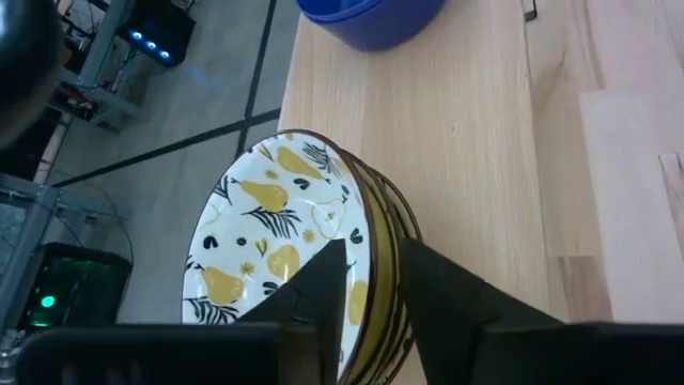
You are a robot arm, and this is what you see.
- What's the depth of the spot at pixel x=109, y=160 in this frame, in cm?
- 333.8 cm
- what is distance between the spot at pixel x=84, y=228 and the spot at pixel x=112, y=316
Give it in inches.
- 41.7 in
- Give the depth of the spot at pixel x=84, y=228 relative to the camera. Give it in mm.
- 2939 mm
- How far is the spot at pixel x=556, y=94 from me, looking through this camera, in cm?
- 33.0 cm
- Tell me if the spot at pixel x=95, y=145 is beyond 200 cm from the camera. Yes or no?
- yes
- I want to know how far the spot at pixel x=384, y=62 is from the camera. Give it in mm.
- 263 mm
